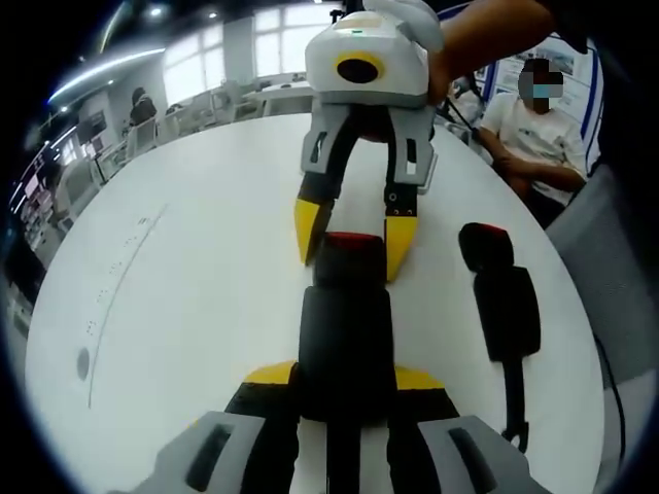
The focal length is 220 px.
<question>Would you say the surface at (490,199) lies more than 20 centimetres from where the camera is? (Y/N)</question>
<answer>Y</answer>
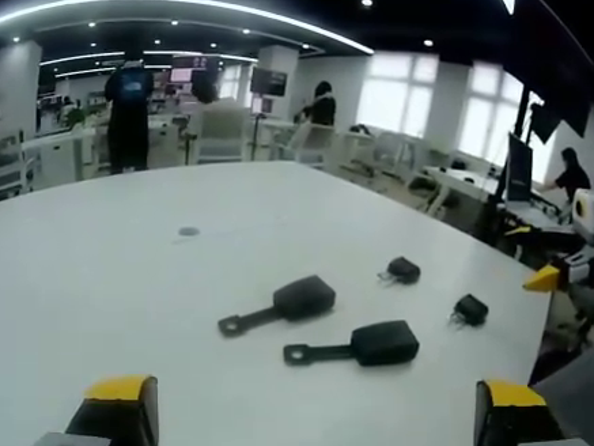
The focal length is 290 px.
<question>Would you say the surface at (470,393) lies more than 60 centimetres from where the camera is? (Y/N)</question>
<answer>N</answer>
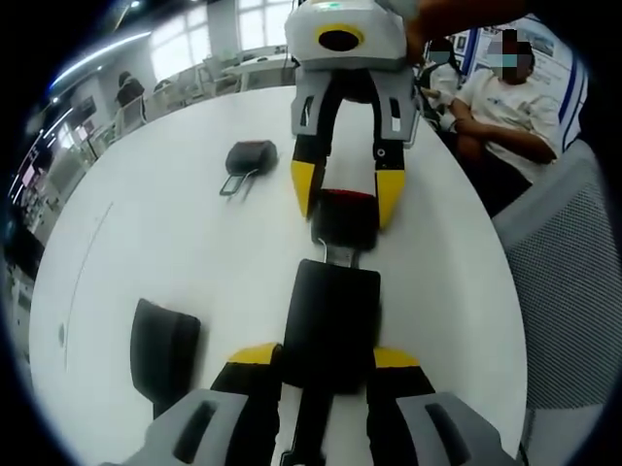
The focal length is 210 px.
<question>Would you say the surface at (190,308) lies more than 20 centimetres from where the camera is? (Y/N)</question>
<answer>N</answer>
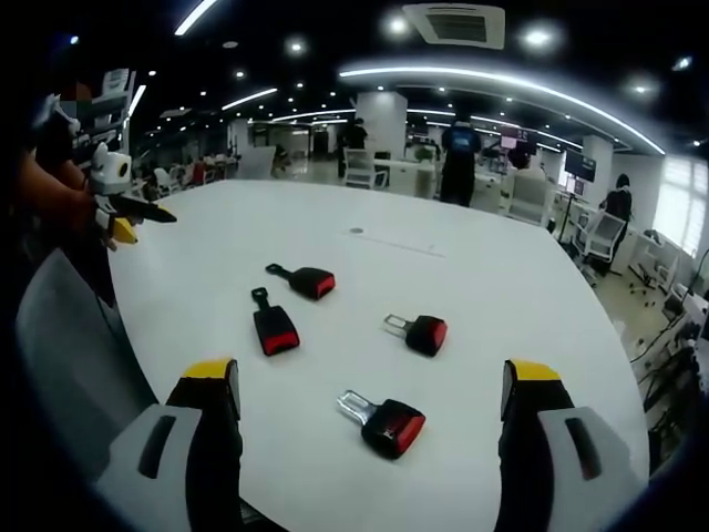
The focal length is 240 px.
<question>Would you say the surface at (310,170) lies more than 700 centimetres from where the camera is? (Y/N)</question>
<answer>N</answer>
